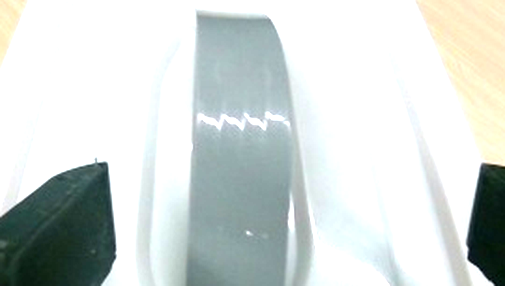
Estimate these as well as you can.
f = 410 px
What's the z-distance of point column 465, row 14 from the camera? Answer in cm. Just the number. 33.8
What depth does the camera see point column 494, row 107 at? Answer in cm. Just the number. 30.4
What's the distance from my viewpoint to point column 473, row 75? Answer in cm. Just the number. 31.5
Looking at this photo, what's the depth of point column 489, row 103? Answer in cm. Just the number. 30.5
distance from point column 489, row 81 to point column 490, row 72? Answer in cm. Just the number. 0.9
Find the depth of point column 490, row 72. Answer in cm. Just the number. 31.6
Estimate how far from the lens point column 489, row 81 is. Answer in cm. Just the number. 31.2
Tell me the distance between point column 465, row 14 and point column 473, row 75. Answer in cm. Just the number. 6.0
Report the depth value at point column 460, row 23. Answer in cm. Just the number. 33.4
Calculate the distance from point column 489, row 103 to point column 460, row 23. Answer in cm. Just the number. 7.5
